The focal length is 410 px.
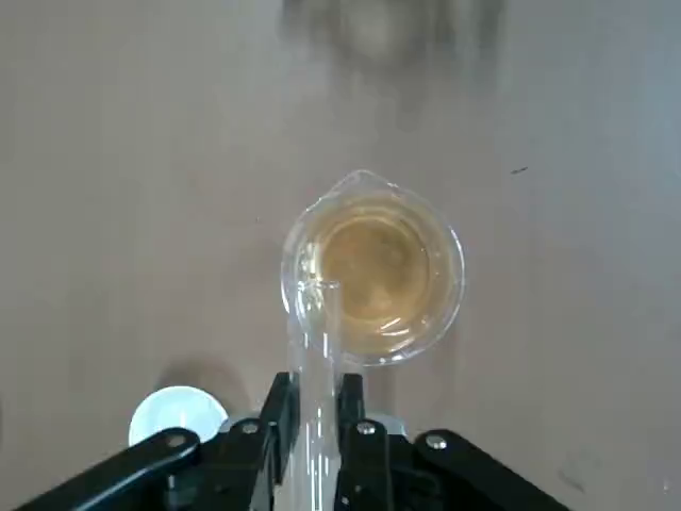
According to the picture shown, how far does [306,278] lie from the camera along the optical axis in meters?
0.26

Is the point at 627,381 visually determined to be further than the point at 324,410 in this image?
Yes

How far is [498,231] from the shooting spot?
267 millimetres

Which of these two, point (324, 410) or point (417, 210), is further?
point (417, 210)

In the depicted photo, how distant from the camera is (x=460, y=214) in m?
0.27

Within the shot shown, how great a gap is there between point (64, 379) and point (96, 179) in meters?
0.14

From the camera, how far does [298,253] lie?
262 millimetres

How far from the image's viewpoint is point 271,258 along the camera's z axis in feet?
0.90

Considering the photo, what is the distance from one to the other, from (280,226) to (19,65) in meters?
0.21

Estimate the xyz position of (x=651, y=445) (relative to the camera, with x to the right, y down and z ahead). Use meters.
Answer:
(0.199, 0.119, 0.264)

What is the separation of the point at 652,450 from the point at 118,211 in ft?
1.26

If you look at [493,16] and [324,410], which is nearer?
[324,410]

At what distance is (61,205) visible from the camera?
28.2 centimetres

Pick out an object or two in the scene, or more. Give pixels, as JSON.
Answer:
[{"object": "clear glass tube", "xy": [316, 357]}]

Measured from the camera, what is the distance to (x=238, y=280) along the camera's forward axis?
276 mm

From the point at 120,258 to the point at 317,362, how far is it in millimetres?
202

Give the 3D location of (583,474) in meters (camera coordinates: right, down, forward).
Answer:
(0.157, 0.139, 0.266)

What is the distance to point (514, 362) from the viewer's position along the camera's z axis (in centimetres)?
26.8
